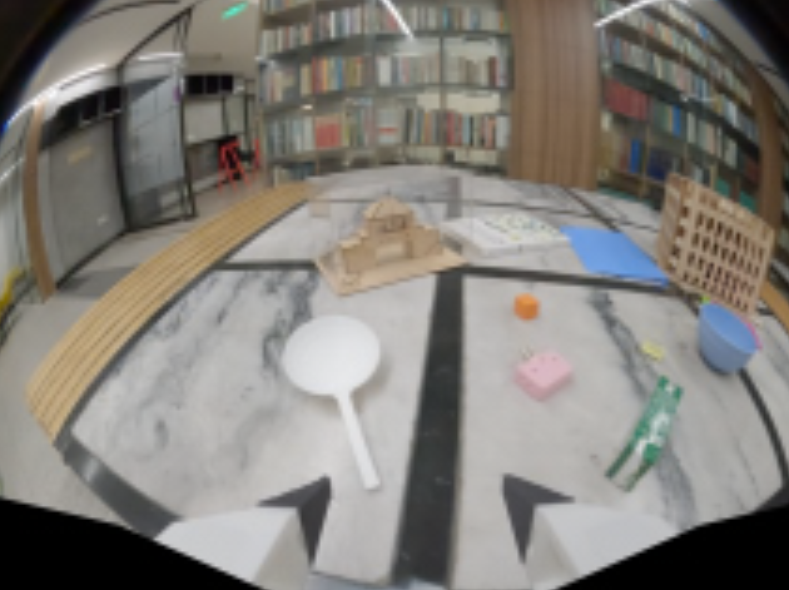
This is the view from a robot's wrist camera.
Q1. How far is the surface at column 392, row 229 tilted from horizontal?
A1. About 90 degrees.

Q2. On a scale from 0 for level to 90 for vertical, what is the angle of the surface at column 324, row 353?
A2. About 18 degrees.

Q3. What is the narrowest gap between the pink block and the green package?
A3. About 4.3 in.

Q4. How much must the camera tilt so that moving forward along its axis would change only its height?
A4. About 61 degrees.

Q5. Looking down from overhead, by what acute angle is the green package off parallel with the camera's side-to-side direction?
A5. About 36 degrees.

